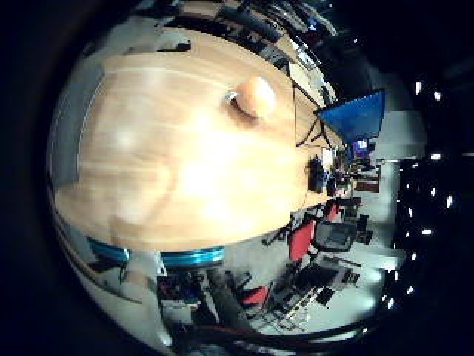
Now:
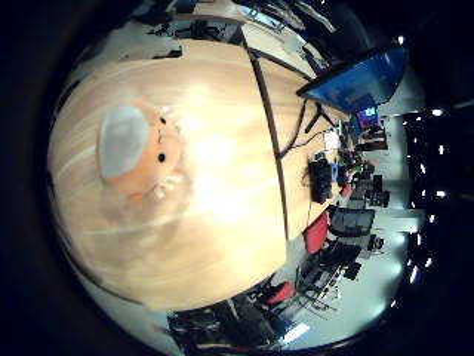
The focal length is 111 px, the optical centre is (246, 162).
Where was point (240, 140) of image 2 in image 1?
[283, 123]
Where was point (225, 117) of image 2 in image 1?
[279, 110]
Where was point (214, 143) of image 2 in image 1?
[273, 118]
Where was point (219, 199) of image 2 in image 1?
[270, 145]
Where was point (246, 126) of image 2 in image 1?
[286, 119]
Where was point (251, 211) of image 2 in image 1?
[280, 161]
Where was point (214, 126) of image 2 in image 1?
[274, 111]
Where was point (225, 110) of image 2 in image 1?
[279, 107]
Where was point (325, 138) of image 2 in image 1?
[323, 152]
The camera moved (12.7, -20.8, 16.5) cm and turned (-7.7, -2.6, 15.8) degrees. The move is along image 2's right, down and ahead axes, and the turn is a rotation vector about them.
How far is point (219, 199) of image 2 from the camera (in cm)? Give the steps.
Match in image 1: (270, 145)
Lens distortion: small
Corrected for the turn = (270, 145) rotated by (7.7, 2.6, -15.8) degrees = (268, 122)
Shift in y = 122 - 199 = -77 px
Pixels from centre = 122 - 162 = -40 px
Depth = (focal length * move down - pixels from centre * move ahead) / shift = (111 * (-20.8) - (-40) * 16.5) / (-77) = (-2308.8 - (-660)) / (-77) = -1648.8 / (-77) = 21.4 cm
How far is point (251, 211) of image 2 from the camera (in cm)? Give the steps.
Match in image 1: (280, 161)
Lens distortion: small
Corrected for the turn = (280, 161) rotated by (7.7, 2.6, -15.8) degrees = (282, 136)
Shift in y = 136 - 211 = -75 px
Pixels from centre = 136 - 162 = -26 px
Depth = (focal length * move down - pixels from centre * move ahead) / shift = (111 * (-20.8) - (-26) * 16.5) / (-75) = (-2308.8 - (-429)) / (-75) = -1879.8 / (-75) = 25.1 cm
